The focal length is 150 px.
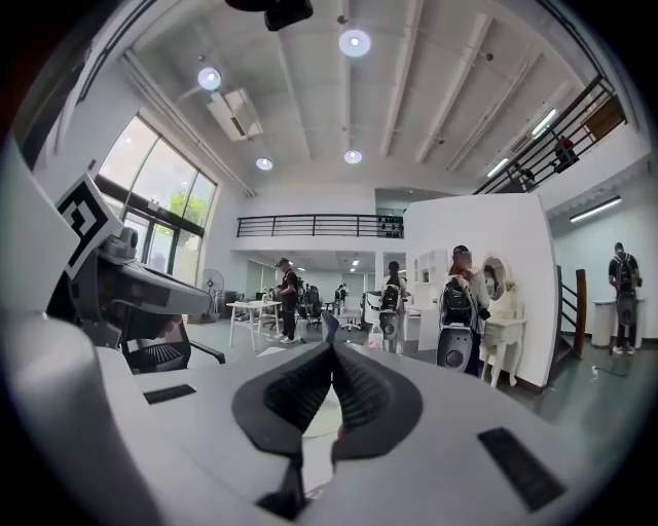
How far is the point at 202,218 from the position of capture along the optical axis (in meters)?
4.504

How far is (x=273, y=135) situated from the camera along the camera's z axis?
4.321 meters

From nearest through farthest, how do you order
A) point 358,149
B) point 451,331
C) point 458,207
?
point 451,331, point 458,207, point 358,149

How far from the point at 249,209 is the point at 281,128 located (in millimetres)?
3313

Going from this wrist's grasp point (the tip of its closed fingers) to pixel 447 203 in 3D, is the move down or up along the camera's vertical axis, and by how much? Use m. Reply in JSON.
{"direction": "up", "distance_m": 1.341}

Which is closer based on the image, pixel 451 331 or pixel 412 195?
pixel 451 331

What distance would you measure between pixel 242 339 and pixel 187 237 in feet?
12.672

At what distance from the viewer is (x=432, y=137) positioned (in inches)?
154.24

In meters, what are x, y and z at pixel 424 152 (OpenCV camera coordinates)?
(3.480, -4.255, 4.606)

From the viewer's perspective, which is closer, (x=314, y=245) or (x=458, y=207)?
(x=458, y=207)

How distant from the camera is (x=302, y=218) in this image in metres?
5.571

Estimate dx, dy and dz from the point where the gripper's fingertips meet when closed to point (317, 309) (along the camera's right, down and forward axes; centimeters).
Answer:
(-40.9, 122.7, 425.3)

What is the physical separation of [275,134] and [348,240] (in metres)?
4.622

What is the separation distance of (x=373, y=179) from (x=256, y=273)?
629.1 centimetres

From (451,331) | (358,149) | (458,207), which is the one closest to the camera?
(451,331)

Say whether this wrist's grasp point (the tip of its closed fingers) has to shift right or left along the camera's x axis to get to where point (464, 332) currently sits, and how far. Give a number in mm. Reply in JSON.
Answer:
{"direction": "right", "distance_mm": 1305}

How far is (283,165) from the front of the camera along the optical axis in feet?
18.915

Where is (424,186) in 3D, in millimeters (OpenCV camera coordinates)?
(3594, -3071, 5170)

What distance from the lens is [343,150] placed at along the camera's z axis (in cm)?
518.7

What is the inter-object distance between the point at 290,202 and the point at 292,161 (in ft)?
5.905

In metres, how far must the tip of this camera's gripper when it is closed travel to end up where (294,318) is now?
3.621

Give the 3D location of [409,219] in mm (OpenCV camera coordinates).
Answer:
(2500, -1474, 4589)

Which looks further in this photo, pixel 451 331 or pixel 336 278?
pixel 336 278

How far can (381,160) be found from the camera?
18.100 feet

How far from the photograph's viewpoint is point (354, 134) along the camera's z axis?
14.925ft

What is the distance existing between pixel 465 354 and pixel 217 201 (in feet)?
23.731

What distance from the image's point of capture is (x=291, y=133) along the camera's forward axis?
433.2 cm
